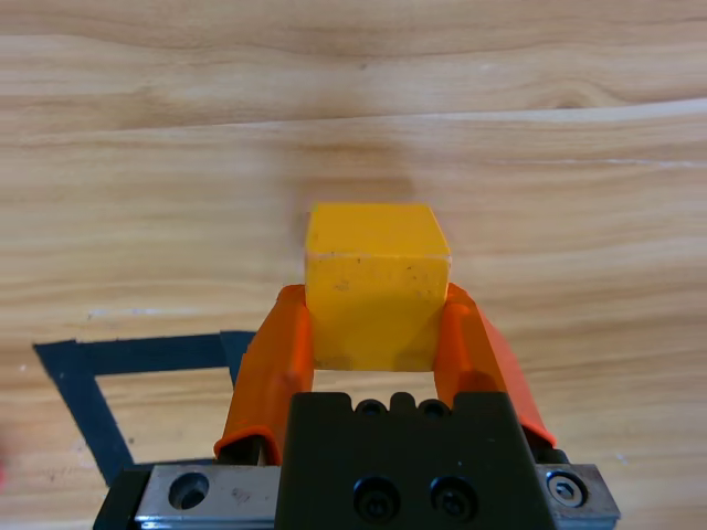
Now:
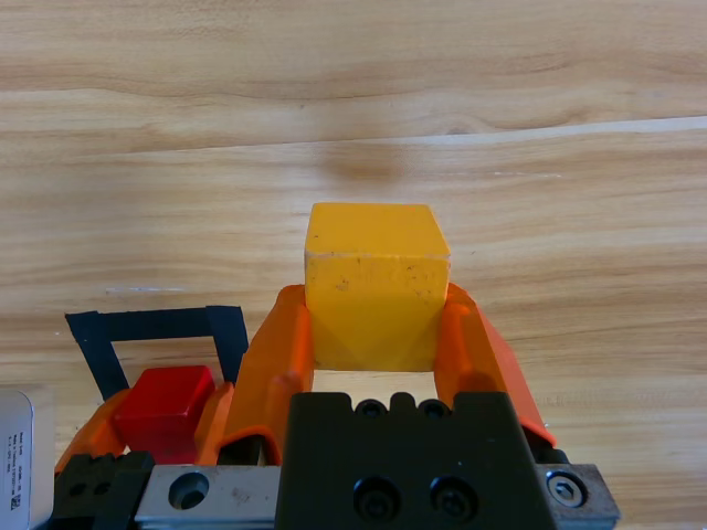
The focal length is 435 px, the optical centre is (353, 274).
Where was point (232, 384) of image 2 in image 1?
hidden
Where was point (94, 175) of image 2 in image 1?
[68, 160]
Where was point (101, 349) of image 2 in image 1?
[81, 385]
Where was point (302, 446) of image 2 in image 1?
on the gripper
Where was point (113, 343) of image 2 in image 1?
[97, 378]
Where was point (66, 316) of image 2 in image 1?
[35, 346]
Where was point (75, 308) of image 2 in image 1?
[47, 336]
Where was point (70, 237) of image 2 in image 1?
[36, 246]
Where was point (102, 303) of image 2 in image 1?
[81, 329]
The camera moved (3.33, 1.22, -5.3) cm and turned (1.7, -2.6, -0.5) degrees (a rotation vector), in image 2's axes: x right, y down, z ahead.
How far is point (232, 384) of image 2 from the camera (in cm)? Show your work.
Match in image 1: hidden, so can't triangulate
Estimated depth ≈ 26.9 cm
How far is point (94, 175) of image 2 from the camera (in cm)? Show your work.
Match in image 1: (68, 160)
Lens distortion: small
Corrected for the turn = (68, 160) rotated by (-1.7, 2.6, 0.5) degrees = (98, 174)
Shift in x = 98 - 94 = 4 px, too small to triangulate
Estimated depth ≈ 20.8 cm
